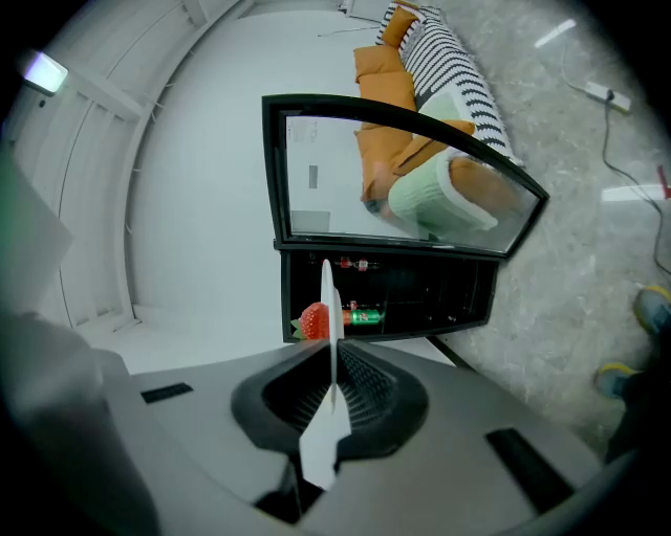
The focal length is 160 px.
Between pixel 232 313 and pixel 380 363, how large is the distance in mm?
1159

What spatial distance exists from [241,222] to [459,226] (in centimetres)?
111.0

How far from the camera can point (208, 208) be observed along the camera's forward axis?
809mm

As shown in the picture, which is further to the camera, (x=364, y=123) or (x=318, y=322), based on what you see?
(x=364, y=123)

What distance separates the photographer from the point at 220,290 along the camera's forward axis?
0.90 m

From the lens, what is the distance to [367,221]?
446 millimetres

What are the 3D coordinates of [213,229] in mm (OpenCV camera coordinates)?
(-769, -220, 834)

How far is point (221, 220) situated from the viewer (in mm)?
832

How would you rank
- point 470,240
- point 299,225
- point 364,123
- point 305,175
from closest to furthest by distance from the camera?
point 364,123, point 305,175, point 299,225, point 470,240

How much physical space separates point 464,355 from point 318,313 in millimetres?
1182

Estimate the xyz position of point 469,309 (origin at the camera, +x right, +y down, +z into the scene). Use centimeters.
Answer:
(69.7, 23.4, 67.3)

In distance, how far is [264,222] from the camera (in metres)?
0.86

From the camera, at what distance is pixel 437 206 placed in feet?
1.57

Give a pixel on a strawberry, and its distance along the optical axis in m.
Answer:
(312, 321), 0.127 m

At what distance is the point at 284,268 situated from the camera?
49.8 centimetres

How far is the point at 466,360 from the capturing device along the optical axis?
2.455 ft

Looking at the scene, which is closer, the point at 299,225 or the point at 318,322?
the point at 318,322

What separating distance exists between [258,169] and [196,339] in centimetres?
133.2
